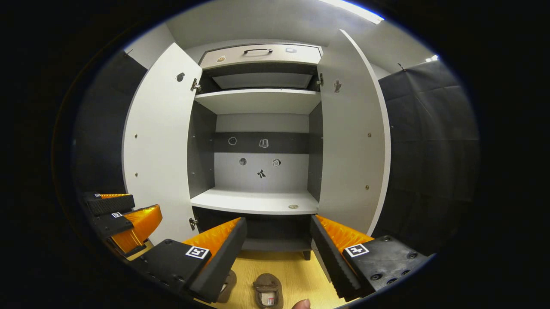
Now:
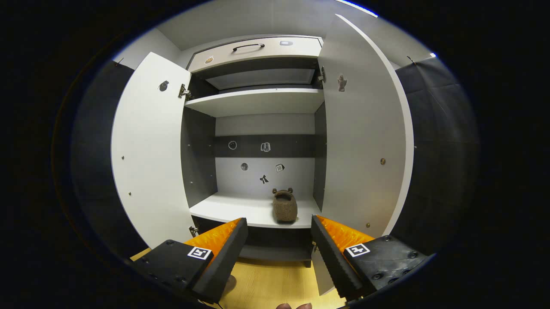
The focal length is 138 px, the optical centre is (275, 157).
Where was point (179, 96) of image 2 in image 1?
[191, 89]
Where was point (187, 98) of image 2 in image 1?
[197, 92]
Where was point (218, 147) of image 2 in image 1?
[218, 142]
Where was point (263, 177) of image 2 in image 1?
[260, 172]
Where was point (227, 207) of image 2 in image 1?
[226, 198]
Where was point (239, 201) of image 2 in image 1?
[237, 194]
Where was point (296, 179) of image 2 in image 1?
[292, 173]
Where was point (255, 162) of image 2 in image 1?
[253, 157]
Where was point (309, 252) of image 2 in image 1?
[308, 243]
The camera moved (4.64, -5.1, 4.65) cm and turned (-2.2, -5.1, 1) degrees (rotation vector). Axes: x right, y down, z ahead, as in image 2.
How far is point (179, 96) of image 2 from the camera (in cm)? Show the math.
Match in image 1: (191, 89)
Lens distortion: too large to triangulate
Estimated depth ≈ 32.5 cm
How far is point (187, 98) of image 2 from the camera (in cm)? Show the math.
Match in image 1: (197, 92)
Lens distortion: too large to triangulate
Estimated depth ≈ 37.7 cm
